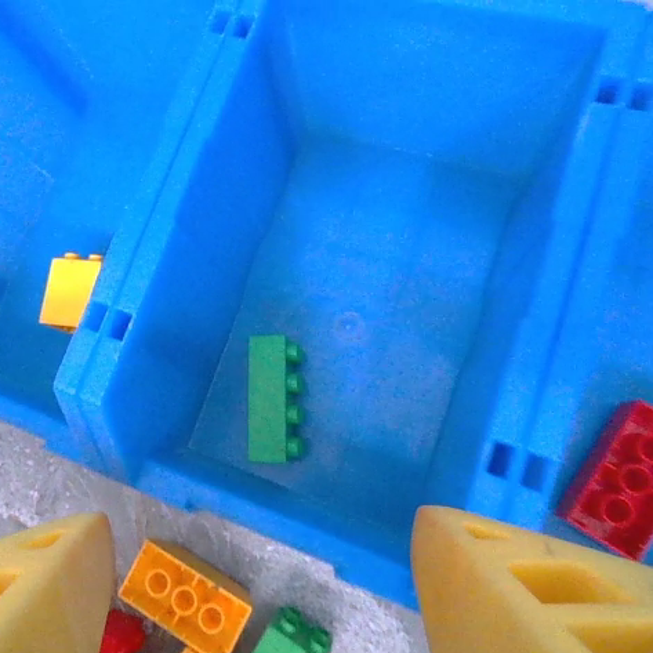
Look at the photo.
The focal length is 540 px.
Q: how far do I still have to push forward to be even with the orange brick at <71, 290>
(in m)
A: 0.214m
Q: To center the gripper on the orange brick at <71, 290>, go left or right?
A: left
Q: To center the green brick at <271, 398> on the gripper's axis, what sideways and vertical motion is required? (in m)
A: right by 0.006m; down by 0.072m
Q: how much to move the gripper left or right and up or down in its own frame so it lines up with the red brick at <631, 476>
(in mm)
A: right by 167mm; down by 89mm
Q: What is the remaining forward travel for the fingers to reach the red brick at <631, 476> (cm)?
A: 11.9cm
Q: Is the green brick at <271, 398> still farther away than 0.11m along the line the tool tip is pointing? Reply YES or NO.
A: YES
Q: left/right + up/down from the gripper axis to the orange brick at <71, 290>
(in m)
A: left by 0.105m; down by 0.036m
